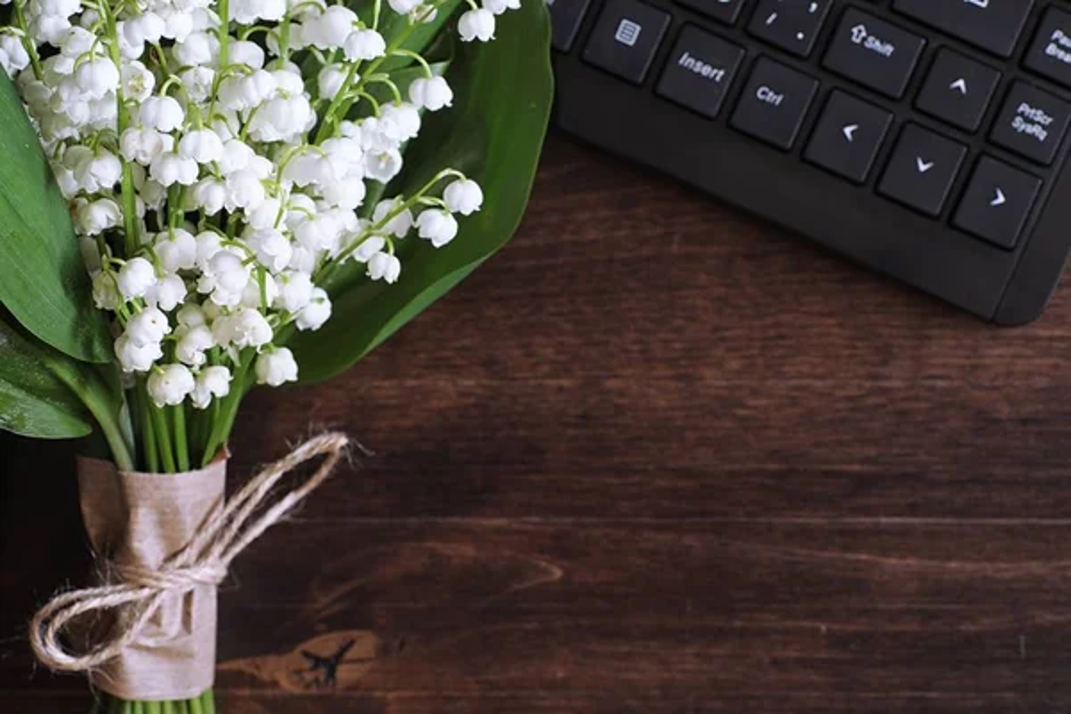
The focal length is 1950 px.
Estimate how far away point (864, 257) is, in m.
0.42
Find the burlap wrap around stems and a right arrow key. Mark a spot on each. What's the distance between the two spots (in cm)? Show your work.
Burlap wrap around stems: at (143, 547), depth ≈ 39.1 cm
Right arrow key: at (996, 202), depth ≈ 41.3 cm
Difference across the image ≈ 19.0 cm
Depth difference = 41.3 - 39.1 = 2.2 cm
Straight-line distance = sqrt(difference across the image^2 + depth difference^2) = sqrt(19.0^2 + 2.2^2) = 19.1 cm
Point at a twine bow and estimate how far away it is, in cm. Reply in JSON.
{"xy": [181, 566], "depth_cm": 39.3}
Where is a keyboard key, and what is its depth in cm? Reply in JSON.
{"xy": [873, 52], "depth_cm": 41.7}
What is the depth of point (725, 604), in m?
0.43
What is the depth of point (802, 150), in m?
0.42
